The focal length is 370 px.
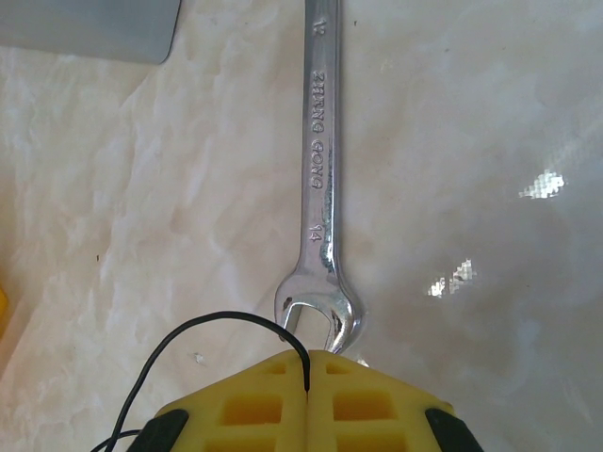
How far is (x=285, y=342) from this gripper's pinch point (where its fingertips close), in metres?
0.041

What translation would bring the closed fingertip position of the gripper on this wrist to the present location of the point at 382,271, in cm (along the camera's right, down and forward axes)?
(2.5, -2.2, 2.4)

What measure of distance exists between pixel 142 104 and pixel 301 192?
0.095 meters

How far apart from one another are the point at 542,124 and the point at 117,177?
17.4 centimetres

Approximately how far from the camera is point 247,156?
143mm

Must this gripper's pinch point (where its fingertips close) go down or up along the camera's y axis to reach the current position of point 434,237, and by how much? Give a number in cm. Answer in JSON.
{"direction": "up", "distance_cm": 3.3}

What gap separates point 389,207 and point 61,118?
189 mm

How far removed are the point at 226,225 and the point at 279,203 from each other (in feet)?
0.083

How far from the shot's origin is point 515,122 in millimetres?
101

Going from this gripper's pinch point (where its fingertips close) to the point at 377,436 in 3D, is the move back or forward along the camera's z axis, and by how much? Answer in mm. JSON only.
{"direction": "back", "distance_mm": 35}

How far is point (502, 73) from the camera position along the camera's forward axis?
0.103 m

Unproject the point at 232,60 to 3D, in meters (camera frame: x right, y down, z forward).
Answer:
(-0.028, -0.068, 0.147)

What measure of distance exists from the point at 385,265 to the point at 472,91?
5.7 cm

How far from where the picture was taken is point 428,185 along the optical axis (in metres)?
0.111

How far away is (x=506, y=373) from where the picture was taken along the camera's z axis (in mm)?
100

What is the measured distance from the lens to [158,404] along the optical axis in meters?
0.162

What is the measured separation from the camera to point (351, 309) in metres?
0.117

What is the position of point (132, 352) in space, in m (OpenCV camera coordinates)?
(-0.079, 0.057, 0.171)

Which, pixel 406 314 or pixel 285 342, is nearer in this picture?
pixel 406 314

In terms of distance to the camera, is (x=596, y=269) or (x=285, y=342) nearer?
(x=596, y=269)

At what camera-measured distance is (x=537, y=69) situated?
9.9cm

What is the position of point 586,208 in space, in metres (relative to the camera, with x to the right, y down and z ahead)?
(0.072, -0.005, 0.093)

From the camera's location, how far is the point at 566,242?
95mm

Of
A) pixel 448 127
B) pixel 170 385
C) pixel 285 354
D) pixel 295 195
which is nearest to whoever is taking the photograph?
pixel 285 354

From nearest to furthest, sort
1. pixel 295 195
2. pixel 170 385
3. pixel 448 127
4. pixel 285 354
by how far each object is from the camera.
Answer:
pixel 285 354 → pixel 448 127 → pixel 295 195 → pixel 170 385

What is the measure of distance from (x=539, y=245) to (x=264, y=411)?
0.267 feet

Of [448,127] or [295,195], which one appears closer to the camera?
[448,127]
